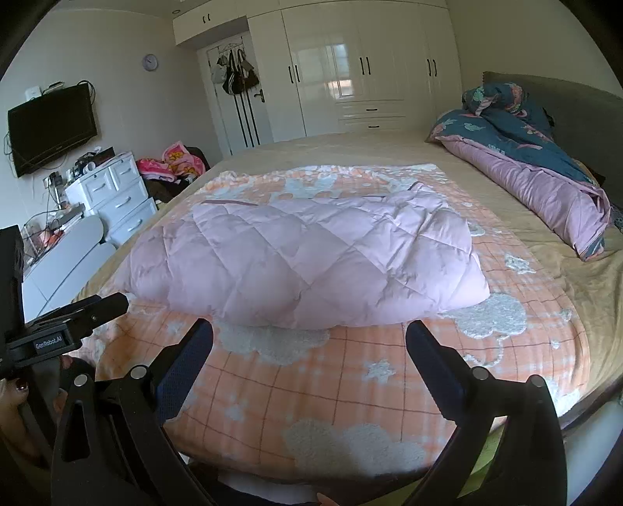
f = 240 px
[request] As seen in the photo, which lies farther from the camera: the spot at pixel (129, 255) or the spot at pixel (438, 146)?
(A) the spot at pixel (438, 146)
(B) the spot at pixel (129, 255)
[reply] (A)
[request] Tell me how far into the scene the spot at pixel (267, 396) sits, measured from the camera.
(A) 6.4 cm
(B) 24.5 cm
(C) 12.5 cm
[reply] (B)
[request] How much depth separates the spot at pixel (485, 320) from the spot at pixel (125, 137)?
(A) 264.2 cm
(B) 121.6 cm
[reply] (B)
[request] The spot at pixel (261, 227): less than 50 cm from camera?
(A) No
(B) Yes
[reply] (B)
